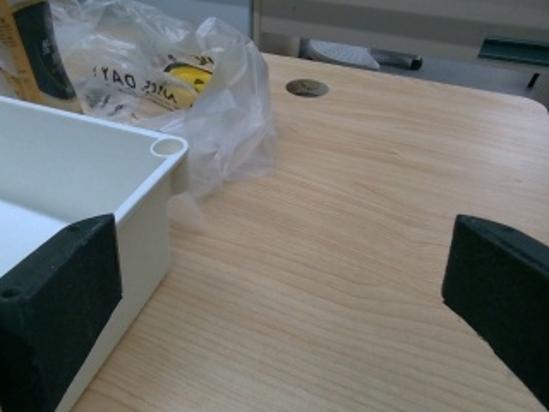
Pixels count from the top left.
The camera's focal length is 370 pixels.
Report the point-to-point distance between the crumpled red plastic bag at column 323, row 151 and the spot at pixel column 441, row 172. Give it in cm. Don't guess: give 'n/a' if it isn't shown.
n/a
The bag at column 229, row 95 — depth, in cm? Don't guess: give 'n/a' if it isn't shown.
The picture puts the bag at column 229, row 95 at a depth of 26.1 cm.
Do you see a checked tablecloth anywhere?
No
